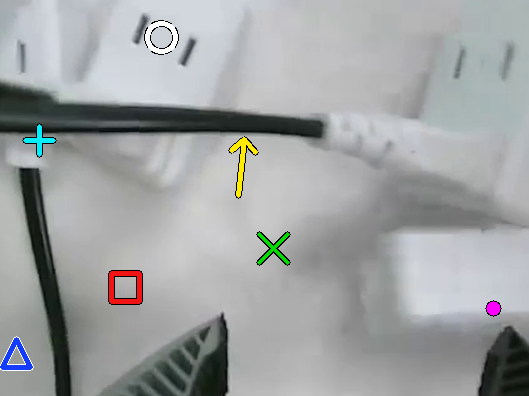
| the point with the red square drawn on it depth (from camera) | 16.5 cm |
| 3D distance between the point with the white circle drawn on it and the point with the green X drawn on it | 6.4 cm |
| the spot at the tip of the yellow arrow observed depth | 16.3 cm |
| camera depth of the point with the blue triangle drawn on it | 16.7 cm |
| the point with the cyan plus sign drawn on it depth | 15.5 cm |
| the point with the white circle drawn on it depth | 14.4 cm |
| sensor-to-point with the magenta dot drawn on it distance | 13.3 cm |
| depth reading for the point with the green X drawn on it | 16.2 cm |
